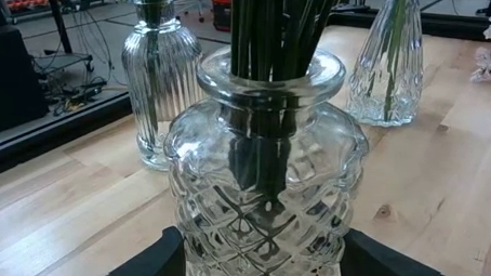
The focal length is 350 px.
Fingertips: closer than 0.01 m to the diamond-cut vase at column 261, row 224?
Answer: No.
